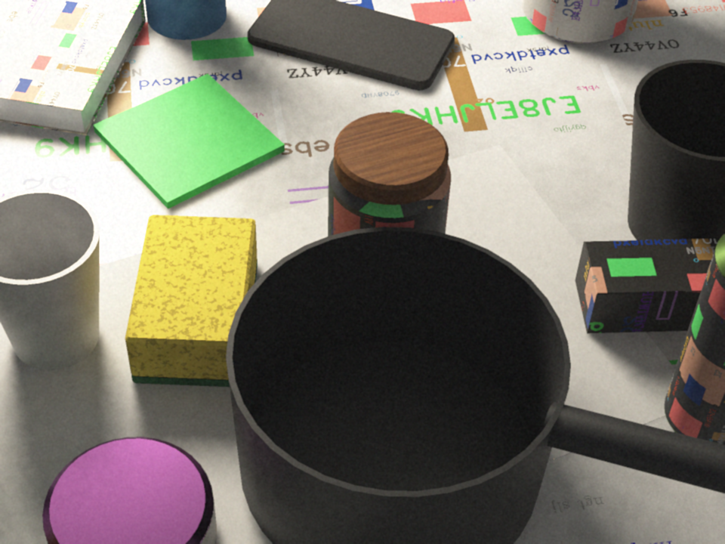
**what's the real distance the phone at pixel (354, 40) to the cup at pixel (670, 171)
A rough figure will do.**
29 centimetres

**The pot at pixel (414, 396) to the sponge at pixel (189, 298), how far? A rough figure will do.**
14 centimetres

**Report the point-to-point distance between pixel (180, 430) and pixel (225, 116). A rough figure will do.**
26 centimetres

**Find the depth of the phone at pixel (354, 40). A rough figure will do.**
94 centimetres

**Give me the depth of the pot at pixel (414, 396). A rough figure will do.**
73 centimetres

